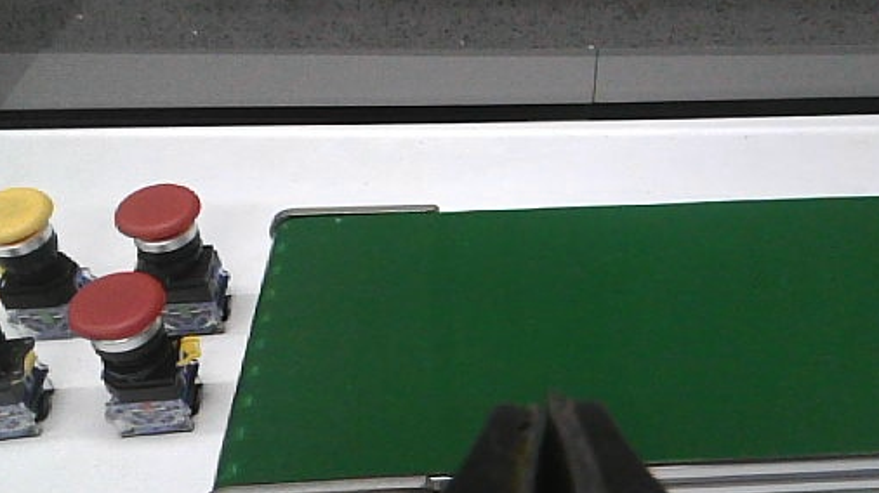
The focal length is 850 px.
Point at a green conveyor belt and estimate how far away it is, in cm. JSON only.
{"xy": [822, 327], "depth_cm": 36.2}
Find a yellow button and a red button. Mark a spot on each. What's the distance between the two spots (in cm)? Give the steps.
Yellow button: at (14, 214), depth ≈ 39.6 cm
Red button: at (115, 306), depth ≈ 35.5 cm
Offset across the image ≈ 7.8 cm
Depth offset = 39.6 - 35.5 = 4.1 cm
Straight-line distance = sqrt(offset across the image^2 + depth offset^2) = sqrt(7.8^2 + 4.1^2) = 8.8 cm
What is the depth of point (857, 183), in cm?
54.9
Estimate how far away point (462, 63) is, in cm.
56.4
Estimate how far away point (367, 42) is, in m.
0.55
